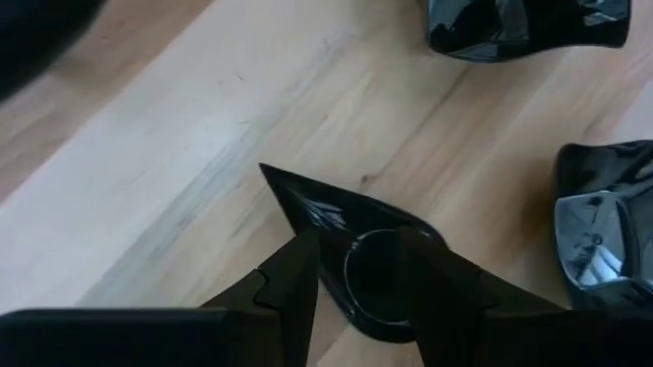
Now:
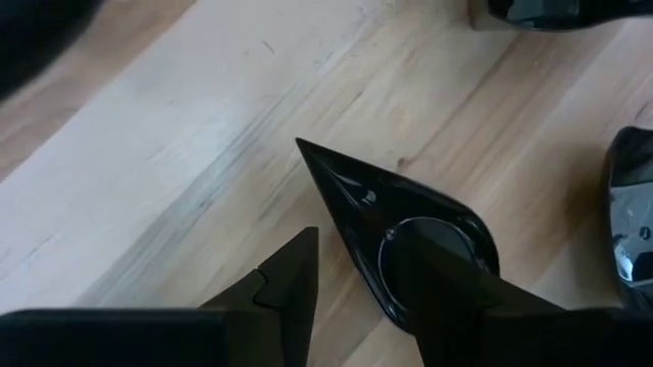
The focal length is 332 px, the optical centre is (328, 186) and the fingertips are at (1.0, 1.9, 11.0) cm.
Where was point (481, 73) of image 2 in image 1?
[438, 96]
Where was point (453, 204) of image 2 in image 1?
[411, 219]
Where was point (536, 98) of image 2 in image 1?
[490, 117]
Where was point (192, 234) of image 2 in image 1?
[173, 249]
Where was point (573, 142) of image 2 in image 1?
[527, 156]
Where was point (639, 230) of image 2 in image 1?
[591, 237]
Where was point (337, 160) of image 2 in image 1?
[299, 183]
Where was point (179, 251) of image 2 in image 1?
[162, 263]
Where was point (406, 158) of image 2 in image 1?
[369, 175]
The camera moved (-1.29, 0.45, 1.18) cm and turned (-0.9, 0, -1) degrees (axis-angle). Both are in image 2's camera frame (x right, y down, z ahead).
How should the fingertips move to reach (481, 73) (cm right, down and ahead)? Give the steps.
Match in image 1: (438, 96)
Lens distortion: small
Corrected for the turn = (438, 96) rotated by (0.9, 0, 1) degrees = (440, 92)
Disparity in x = 440 - 481 = -41 px
Pixels from centre = 440 - 328 = 112 px
Depth = (focal length * move right - pixels from centre * move ahead) / disparity = (332 * (-1.29) - 112 * 1.18) / (-41) = (-428.28 - 132.16) / (-41) = -560.44 / (-41) = 13.7 cm
Right of the camera = (x - centre x) * depth / focal length = (481 - 328) * 13.7 / 332 = 6.3 cm
Down from the camera = (y - centre y) * depth / focal length = (73 - 186) * 13.7 / 332 = -4.7 cm
From the fingertips = (right, down, depth) - fingertips = (6.3, -4.7, 13.7) - (1.0, 1.9, 11.0) = (5.3, -6.6, 2.7) cm
Between the fingers? no
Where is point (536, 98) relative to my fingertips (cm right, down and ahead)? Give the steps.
Match in image 1: (490, 117)
Lens distortion: small
Corrected for the turn = (490, 117) rotated by (0.9, 0, 1) degrees = (492, 114)
Disparity in x = 492 - 536 = -44 px
Pixels from centre = 492 - 328 = 164 px
Depth = (focal length * move right - pixels from centre * move ahead) / disparity = (332 * (-1.29) - 164 * 1.18) / (-44) = (-428.28 - 193.52) / (-44) = -621.8 / (-44) = 14.1 cm
Right of the camera = (x - centre x) * depth / focal length = (536 - 328) * 14.1 / 332 = 8.8 cm
Down from the camera = (y - centre y) * depth / focal length = (98 - 186) * 14.1 / 332 = -3.7 cm
From the fingertips = (right, down, depth) - fingertips = (8.8, -3.7, 14.1) - (1.0, 1.9, 11.0) = (7.8, -5.6, 3.1) cm
Between the fingers? no
